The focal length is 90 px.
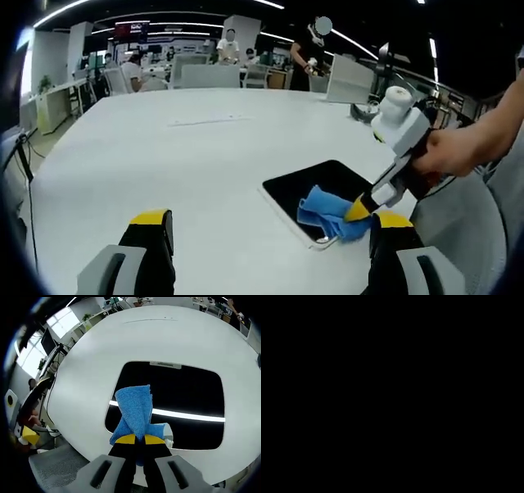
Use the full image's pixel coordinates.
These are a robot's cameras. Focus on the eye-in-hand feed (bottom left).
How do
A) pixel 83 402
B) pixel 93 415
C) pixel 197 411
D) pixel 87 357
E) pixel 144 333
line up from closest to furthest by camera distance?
pixel 197 411, pixel 93 415, pixel 83 402, pixel 144 333, pixel 87 357

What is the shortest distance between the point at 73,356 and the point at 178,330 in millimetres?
513

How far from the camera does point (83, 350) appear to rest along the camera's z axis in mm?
317

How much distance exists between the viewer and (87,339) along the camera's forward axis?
1.246ft

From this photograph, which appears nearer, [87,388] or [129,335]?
[87,388]

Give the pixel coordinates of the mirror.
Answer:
(183, 397)

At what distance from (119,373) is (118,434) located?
0.133 m

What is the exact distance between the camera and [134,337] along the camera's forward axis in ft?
0.785

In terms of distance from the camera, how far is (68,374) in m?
0.282

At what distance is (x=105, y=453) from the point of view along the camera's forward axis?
0.136m

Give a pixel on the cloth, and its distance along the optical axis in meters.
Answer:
(136, 413), 0.107 meters

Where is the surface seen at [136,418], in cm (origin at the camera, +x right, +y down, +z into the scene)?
(0.2, 2.7, 10.5)

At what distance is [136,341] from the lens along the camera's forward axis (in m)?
0.226

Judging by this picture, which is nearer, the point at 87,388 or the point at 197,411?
the point at 197,411

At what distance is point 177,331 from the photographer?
0.208m

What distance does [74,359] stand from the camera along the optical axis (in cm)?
31.4

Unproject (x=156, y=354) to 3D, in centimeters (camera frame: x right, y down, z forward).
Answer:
(5.3, -10.1, 18.6)

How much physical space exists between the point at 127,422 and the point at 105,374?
147 mm

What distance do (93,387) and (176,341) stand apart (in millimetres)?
267
